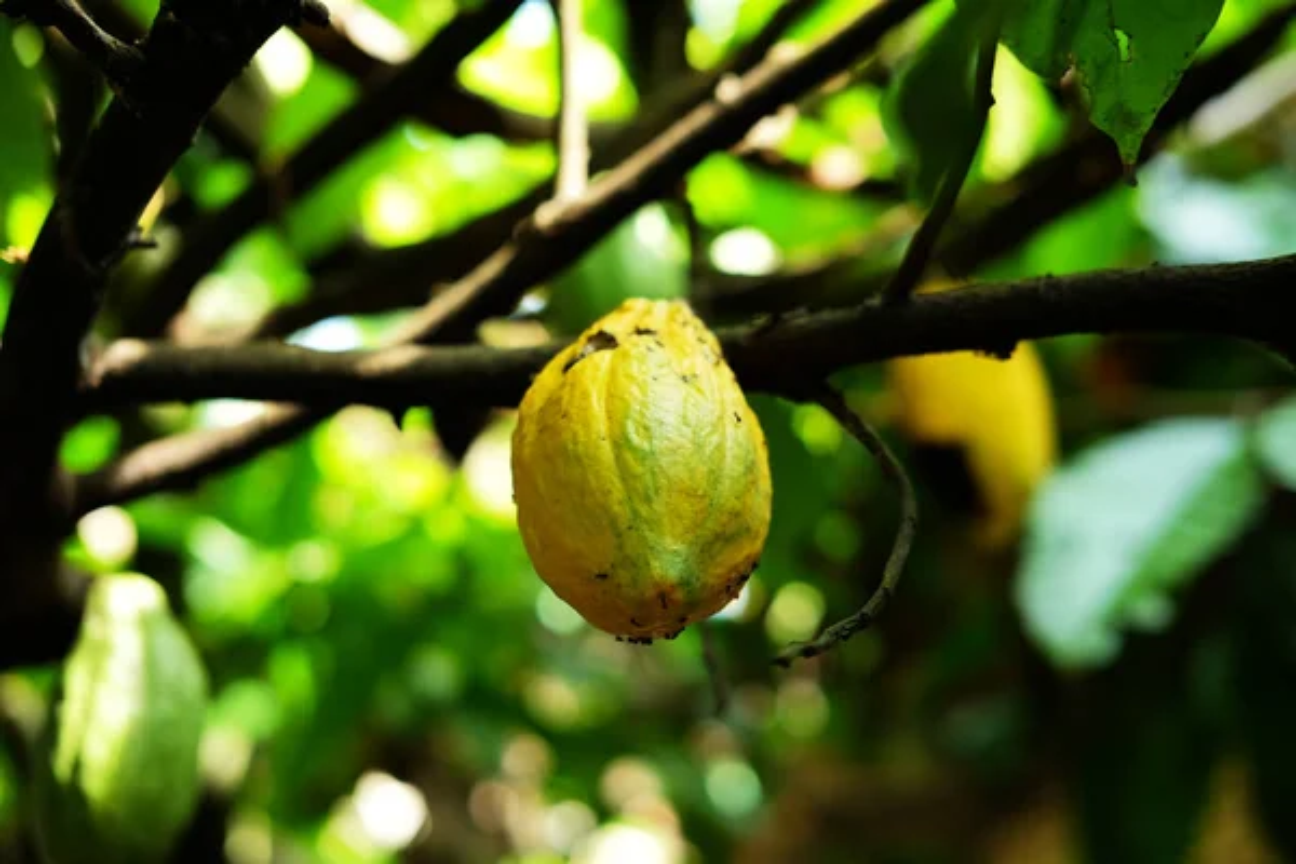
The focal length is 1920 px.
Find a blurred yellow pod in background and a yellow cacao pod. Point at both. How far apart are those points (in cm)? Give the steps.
Blurred yellow pod in background: at (983, 424), depth ≈ 111.9 cm
Yellow cacao pod: at (642, 471), depth ≈ 74.2 cm
Offset in the image plane ≈ 19.9 cm
Depth offset = 111.9 − 74.2 = 37.7 cm
Total distance = √(offset in the image plane² + depth offset²) = √(19.9² + 37.7²) = 42.6 cm
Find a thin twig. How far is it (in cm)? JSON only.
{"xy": [897, 547], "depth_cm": 73.0}
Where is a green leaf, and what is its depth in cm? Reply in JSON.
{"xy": [1130, 532], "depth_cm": 113.4}
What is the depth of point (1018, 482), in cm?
115.3
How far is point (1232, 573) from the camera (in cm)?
137.5
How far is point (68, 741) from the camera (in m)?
0.954
